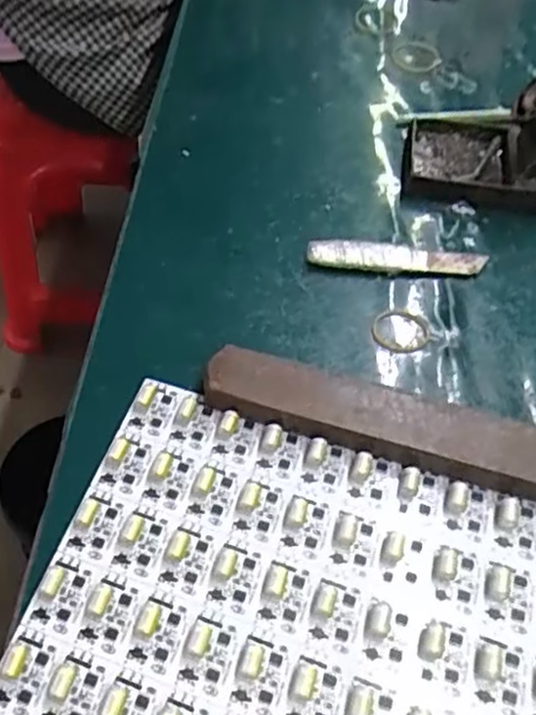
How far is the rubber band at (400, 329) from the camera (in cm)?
37.6
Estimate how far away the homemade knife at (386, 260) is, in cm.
40.7
